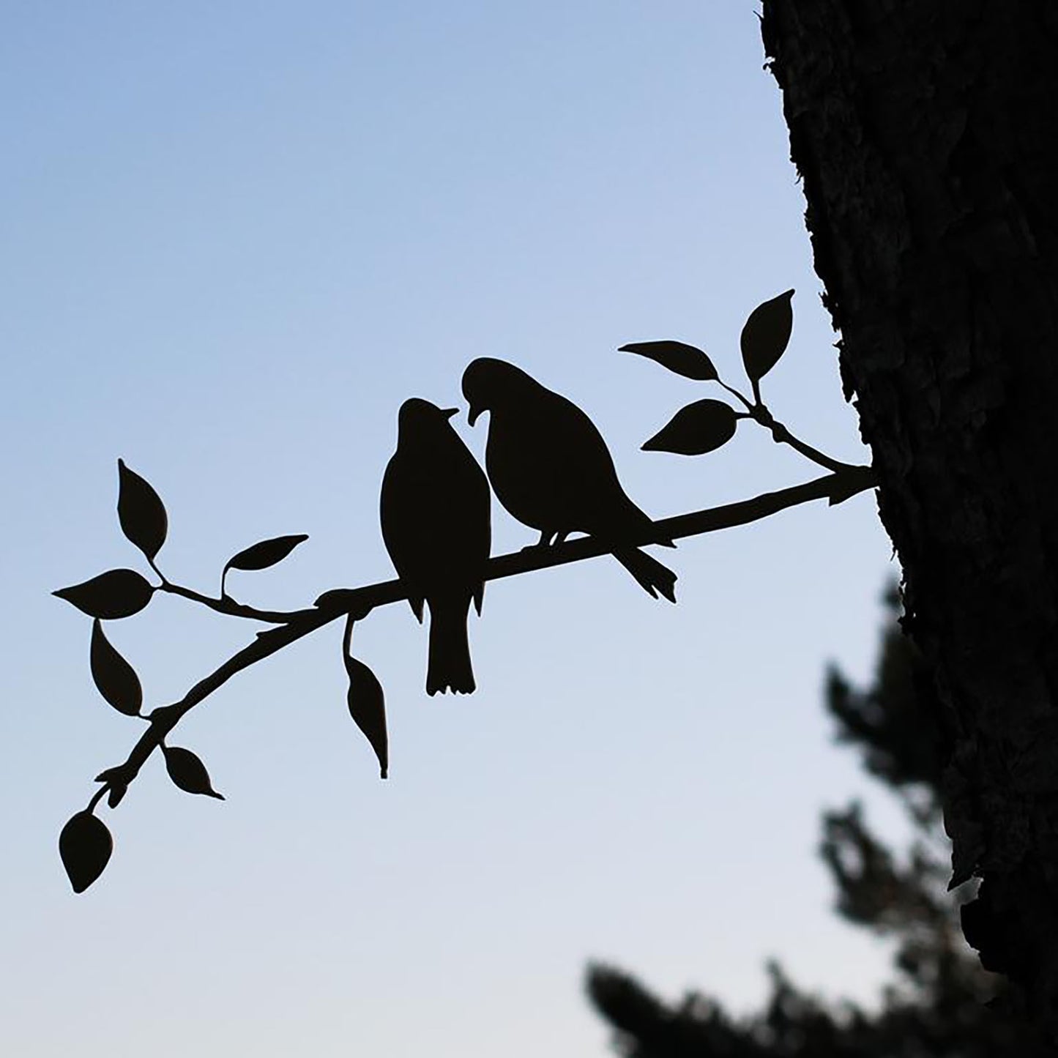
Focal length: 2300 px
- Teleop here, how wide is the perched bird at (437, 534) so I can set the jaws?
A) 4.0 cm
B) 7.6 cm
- A) 4.0 cm
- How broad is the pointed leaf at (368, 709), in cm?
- 1.4 cm
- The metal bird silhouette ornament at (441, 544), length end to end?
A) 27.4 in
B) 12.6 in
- B) 12.6 in
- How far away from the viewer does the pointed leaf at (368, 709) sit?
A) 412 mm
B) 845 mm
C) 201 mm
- B) 845 mm
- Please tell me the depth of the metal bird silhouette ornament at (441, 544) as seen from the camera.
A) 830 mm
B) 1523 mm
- A) 830 mm
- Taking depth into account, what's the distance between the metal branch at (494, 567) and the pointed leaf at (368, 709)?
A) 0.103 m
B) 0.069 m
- B) 0.069 m
